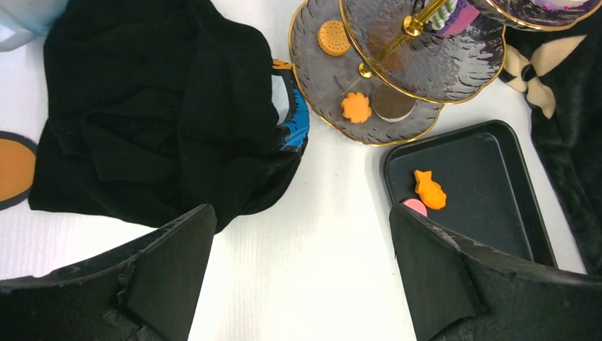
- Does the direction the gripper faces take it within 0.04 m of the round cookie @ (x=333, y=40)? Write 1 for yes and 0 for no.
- 0
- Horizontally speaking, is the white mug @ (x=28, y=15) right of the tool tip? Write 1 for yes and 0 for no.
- 0
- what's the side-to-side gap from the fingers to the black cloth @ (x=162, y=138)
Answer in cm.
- It comes to 14.1 cm to the left.
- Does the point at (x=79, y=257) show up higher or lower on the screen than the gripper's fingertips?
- The point at (x=79, y=257) is lower in the photo.
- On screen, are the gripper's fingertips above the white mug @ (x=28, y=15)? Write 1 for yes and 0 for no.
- 0.
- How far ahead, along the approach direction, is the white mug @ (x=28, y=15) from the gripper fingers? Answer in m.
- I'd say 0.225 m.
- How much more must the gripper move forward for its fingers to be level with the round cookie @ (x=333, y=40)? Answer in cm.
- 31.8 cm along the approach axis.
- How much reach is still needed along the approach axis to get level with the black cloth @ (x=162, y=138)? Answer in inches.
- 5.5 in more.
